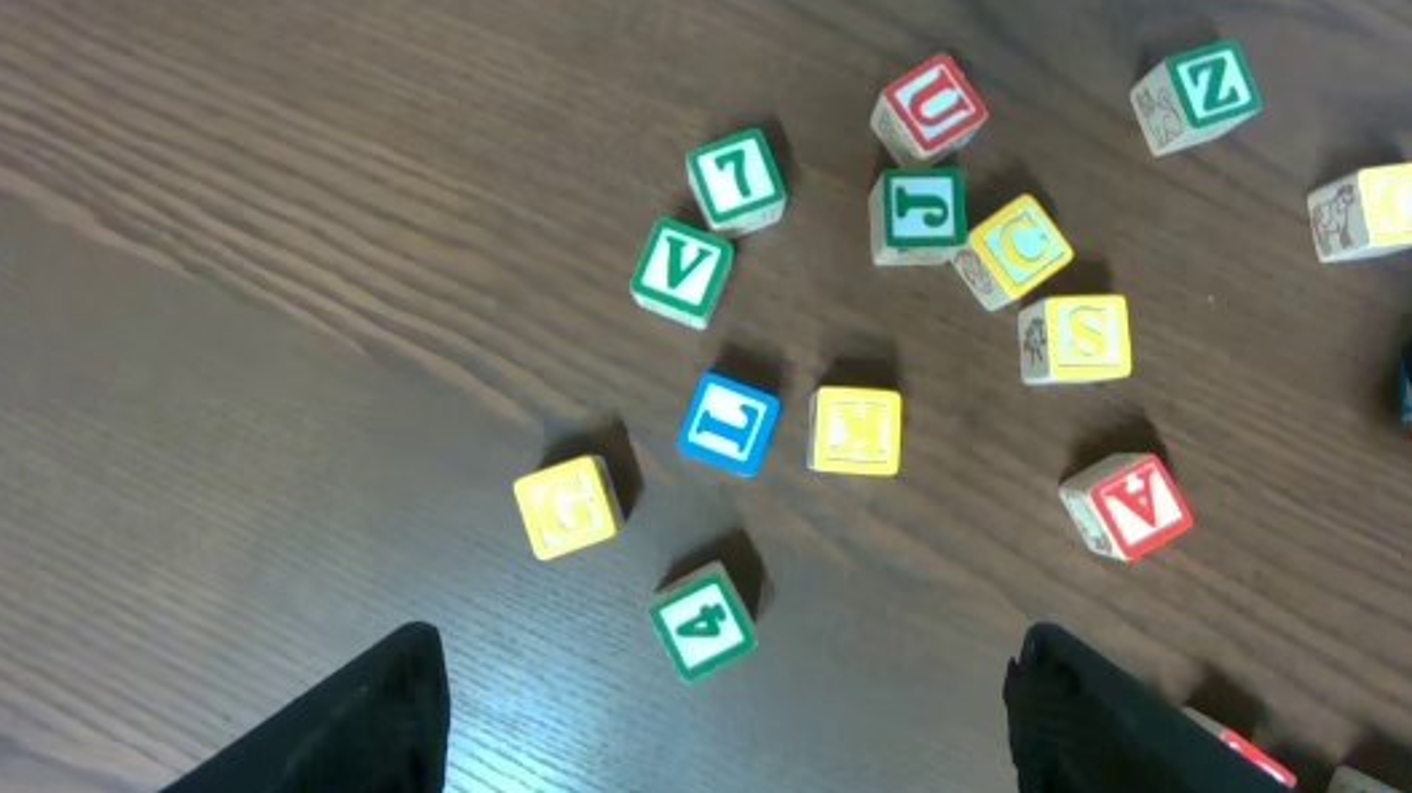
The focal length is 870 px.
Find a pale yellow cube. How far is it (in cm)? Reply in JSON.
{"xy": [1075, 336], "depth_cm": 31.6}
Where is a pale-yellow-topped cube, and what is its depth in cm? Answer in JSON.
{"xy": [569, 505], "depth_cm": 31.0}
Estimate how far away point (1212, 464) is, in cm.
34.1
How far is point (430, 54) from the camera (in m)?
0.36
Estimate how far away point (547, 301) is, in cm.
34.7
